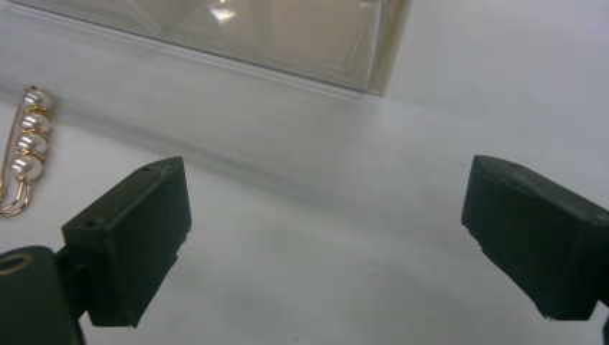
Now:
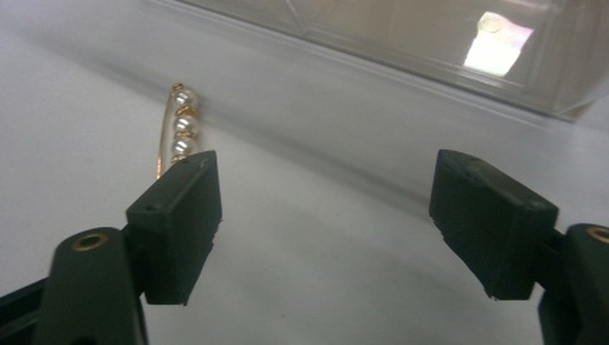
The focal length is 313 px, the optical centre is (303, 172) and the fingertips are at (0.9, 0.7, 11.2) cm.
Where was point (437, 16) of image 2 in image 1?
[278, 14]
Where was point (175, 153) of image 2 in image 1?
[18, 147]
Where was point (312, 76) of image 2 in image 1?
[166, 73]
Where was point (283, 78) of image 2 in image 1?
[139, 76]
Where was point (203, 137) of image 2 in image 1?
[55, 134]
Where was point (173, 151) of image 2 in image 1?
[16, 146]
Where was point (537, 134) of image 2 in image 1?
[354, 107]
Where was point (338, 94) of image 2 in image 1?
[188, 86]
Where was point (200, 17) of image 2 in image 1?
[62, 25]
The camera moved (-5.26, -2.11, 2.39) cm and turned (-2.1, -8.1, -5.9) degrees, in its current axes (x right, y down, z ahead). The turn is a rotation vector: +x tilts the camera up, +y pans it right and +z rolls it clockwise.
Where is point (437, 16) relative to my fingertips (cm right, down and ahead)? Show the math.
In image 1: (278, 14)
Lens distortion: small
With the camera's turn undone = (278, 14) rotated by (2.1, 8.1, 5.9) degrees = (340, -1)
Shift in x = 340 - 437 = -97 px
Pixels from centre = 340 - 303 = 37 px
Depth = (focal length * move right - pixels from centre * move ahead) / shift = (313 * (-5.26) - 37 * 2.39) / (-97) = (-1646.38 - 88.43) / (-97) = -1734.81 / (-97) = 17.9 cm
Right of the camera = (x - centre x) * depth / focal length = (437 - 303) * 17.9 / 313 = 7.7 cm
Down from the camera = (y - centre y) * depth / focal length = (16 - 172) * 17.9 / 313 = -8.9 cm
Offset = (right, down, depth) - fingertips = (7.7, -8.9, 17.9) - (0.9, 0.7, 11.2) = (6.8, -9.6, 6.7) cm
If I closed now, would that point be between the fingertips? no
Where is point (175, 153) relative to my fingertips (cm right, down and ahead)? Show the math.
In image 1: (18, 147)
Lens distortion: small
With the camera's turn undone = (18, 147) rotated by (2.1, 8.1, 5.9) degrees = (93, 115)
Shift in x = 93 - 175 = -82 px
Pixels from centre = 93 - 303 = -210 px
Depth = (focal length * move right - pixels from centre * move ahead) / shift = (313 * (-5.26) - (-210) * 2.39) / (-82) = (-1646.38 - (-501.9)) / (-82) = -1144.48 / (-82) = 14.0 cm
Right of the camera = (x - centre x) * depth / focal length = (175 - 303) * 14.0 / 313 = -5.7 cm
Down from the camera = (y - centre y) * depth / focal length = (153 - 172) * 14.0 / 313 = -0.8 cm
Offset = (right, down, depth) - fingertips = (-5.7, -0.8, 14.0) - (0.9, 0.7, 11.2) = (-6.6, -1.5, 2.8) cm
If I closed now, would that point be between the fingertips? no
